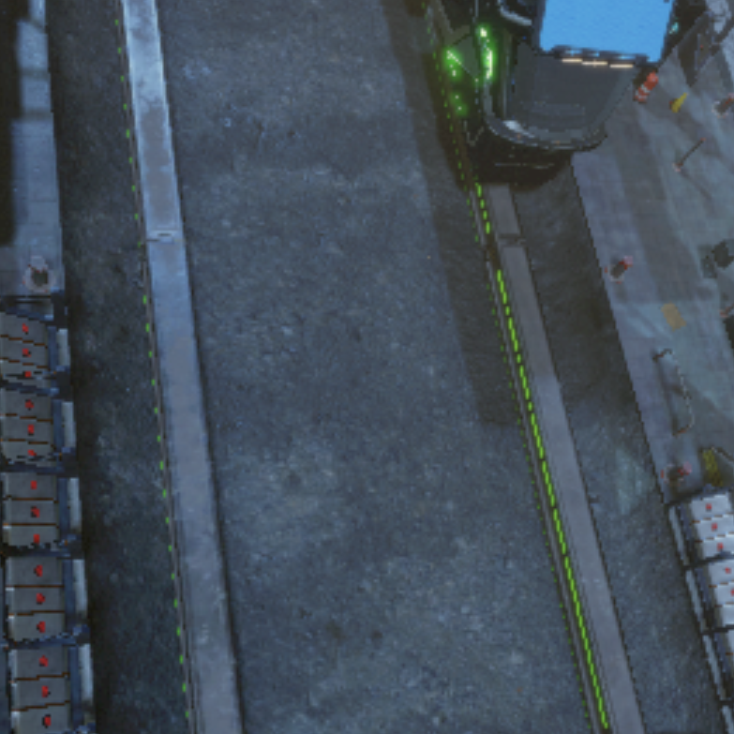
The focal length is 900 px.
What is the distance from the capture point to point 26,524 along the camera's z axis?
1300cm

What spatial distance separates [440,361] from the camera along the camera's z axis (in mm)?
17569

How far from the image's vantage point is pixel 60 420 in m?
14.1

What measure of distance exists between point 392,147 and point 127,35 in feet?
17.7

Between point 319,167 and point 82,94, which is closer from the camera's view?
point 82,94

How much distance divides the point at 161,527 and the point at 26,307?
13.1ft

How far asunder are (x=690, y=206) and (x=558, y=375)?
5.60 m

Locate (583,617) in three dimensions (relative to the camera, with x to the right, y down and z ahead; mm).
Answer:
(3908, 4468, 15509)

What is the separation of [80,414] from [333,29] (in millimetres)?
10444

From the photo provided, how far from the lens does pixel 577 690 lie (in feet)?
51.3

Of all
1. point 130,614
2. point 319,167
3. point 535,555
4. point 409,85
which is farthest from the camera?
point 409,85

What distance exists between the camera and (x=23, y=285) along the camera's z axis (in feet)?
49.1

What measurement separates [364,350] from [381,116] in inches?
218

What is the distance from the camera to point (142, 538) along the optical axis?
14.7m

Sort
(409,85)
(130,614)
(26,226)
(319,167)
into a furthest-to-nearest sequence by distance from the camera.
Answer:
(409,85), (319,167), (26,226), (130,614)

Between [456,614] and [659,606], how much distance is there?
12.7ft

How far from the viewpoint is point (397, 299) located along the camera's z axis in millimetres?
17865

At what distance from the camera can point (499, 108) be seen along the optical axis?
1634cm

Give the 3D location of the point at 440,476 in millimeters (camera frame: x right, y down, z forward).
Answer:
(1443, 2050, 16606)

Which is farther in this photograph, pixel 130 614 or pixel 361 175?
pixel 361 175

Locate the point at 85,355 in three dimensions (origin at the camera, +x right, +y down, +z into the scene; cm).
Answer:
(-436, -15, 1522)

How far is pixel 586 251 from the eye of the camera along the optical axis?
18.5 metres

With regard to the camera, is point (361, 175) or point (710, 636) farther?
point (361, 175)
